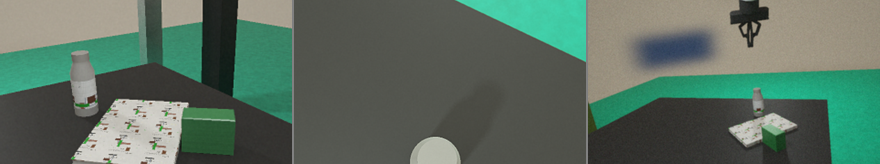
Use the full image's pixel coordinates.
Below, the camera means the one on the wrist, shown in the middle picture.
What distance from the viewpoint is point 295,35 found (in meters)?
0.422

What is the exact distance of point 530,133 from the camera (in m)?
0.405

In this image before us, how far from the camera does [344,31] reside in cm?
42.6

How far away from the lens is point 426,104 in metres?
0.408

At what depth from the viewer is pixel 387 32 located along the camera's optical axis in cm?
42.9

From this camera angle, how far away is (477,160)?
39.4 centimetres

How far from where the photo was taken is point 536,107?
1.357 ft

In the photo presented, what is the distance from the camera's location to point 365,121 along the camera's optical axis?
1.308 ft

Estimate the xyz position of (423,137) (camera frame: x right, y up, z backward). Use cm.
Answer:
(-1.8, -6.0, -39.7)

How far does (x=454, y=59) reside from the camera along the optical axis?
0.424m
